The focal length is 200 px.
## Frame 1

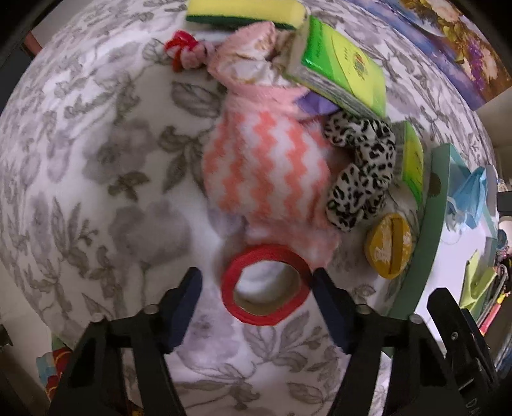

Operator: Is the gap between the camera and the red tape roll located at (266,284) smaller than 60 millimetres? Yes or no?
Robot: no
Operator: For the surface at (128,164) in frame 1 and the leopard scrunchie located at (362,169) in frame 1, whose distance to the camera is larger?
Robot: the surface at (128,164) in frame 1
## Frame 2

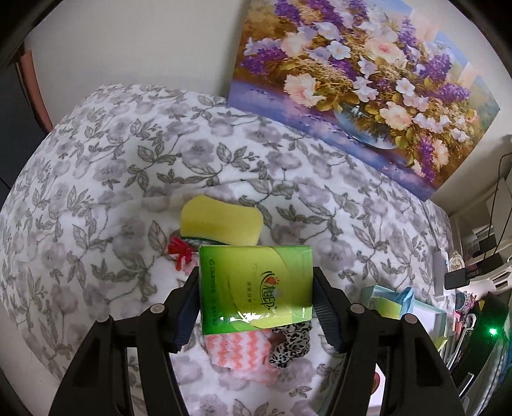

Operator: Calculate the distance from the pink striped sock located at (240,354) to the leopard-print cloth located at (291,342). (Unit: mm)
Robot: 61 millimetres
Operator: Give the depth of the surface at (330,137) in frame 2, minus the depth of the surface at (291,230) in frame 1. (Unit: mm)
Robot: 267 millimetres
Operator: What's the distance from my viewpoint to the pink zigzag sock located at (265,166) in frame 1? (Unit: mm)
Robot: 104 millimetres
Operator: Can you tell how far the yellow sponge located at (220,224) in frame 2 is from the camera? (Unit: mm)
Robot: 218 millimetres
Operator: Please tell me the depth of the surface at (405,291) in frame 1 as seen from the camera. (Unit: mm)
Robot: 133 millimetres
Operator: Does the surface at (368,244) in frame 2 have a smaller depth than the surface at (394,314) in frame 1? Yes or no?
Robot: no
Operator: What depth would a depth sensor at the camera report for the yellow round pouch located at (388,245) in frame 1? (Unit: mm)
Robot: 120 millimetres
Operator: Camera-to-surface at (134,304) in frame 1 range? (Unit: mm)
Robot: 118 millimetres
